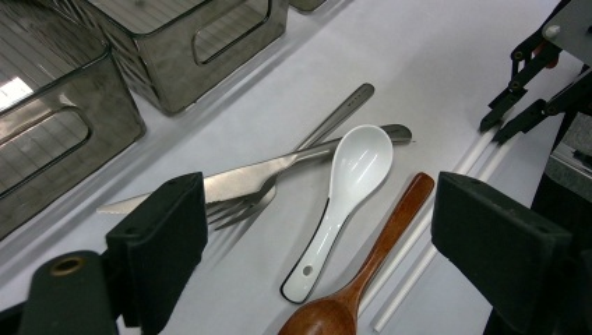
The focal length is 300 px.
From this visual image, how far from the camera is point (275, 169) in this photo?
0.702 feet

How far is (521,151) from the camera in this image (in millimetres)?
262

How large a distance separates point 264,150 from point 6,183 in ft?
0.56

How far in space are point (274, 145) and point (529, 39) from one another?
0.20 meters

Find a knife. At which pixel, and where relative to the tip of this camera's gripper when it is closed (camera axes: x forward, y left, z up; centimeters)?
(238, 182), offset (9.0, 4.8, -0.2)

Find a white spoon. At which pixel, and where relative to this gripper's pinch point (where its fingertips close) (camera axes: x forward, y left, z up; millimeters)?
[359, 164], offset (109, -37, 10)

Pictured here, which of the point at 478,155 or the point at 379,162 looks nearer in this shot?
the point at 379,162

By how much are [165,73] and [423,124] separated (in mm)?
210

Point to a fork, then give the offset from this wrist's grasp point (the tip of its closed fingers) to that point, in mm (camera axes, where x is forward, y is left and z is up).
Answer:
(328, 126), offset (136, -17, 42)

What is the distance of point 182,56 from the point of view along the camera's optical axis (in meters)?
0.20

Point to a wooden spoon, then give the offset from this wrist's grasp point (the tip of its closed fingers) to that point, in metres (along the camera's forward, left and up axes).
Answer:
[390,236], offset (0.091, -0.054, -0.039)

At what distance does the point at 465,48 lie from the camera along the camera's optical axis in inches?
12.70

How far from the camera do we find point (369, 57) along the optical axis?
29.8 cm

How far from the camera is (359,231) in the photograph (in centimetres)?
21.2

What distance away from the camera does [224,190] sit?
19.9 centimetres

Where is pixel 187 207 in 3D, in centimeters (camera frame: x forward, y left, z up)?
(8.5, 3.0, -1.1)

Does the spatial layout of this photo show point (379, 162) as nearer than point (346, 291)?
No

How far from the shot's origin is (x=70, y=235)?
19.0cm

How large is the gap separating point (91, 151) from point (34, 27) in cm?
16.5

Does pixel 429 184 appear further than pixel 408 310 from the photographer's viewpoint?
Yes

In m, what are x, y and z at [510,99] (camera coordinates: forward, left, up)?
(0.240, -0.171, 0.055)
